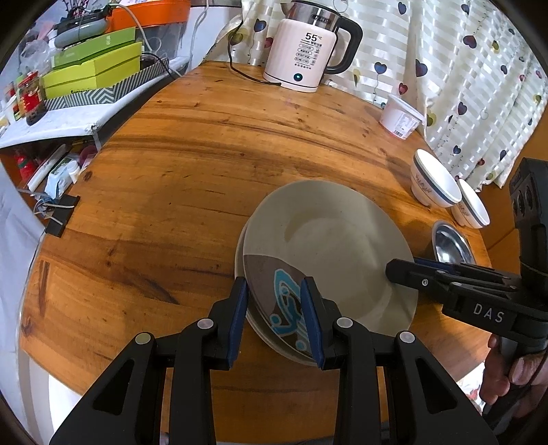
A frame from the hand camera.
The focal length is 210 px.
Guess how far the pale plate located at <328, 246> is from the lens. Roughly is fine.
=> 160 millimeters
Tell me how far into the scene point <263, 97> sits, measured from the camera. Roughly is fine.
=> 348 millimeters
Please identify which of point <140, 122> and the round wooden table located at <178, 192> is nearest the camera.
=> the round wooden table located at <178, 192>
